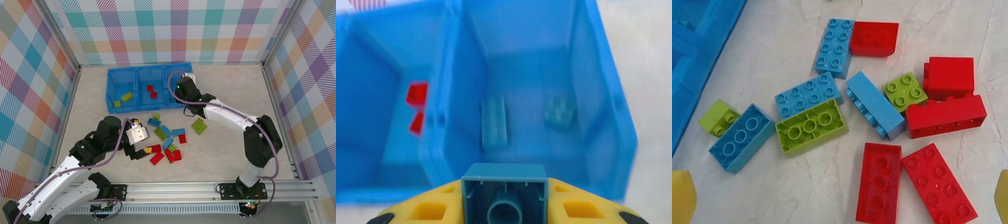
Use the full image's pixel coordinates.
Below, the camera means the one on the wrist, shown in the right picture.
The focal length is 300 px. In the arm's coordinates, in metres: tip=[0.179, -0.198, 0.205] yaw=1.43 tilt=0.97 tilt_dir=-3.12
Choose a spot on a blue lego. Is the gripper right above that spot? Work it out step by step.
Blue lego: pixel (741, 136)
Going straight down, the gripper lands at: (895, 216)
Offset right in the picture: about -0.147 m
Offset up in the picture: about 0.077 m
Picture right, in the arm's axes = (cos(yaw), sin(yaw)) = (cos(1.43), sin(1.43)) = (0.140, 0.990)
Picture up, in the arm's axes = (-sin(yaw), cos(yaw)) = (-0.990, 0.140)
Move = offset right * picture right + offset up * picture up = -0.147 * (0.140, 0.990) + 0.077 * (-0.990, 0.140) = (-0.097, -0.135) m
New position = tip + move = (0.179, -0.198) + (-0.097, -0.135) = (0.082, -0.333) m
Distance to move = sqrt((-0.097)^2 + (-0.135)^2) = 0.166 m
Lined up (within 0.02 m)? 0.166 >= 0.02, so no
